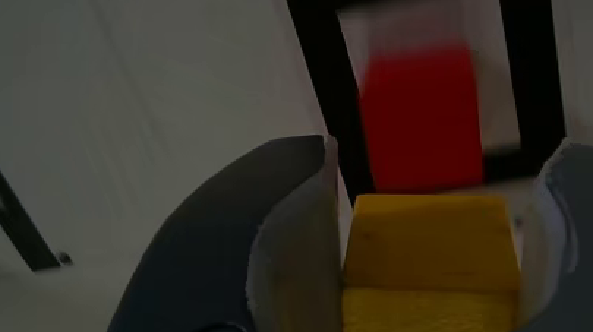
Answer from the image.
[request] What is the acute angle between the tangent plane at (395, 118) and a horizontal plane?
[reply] 17 deg
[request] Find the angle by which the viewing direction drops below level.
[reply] 60 deg
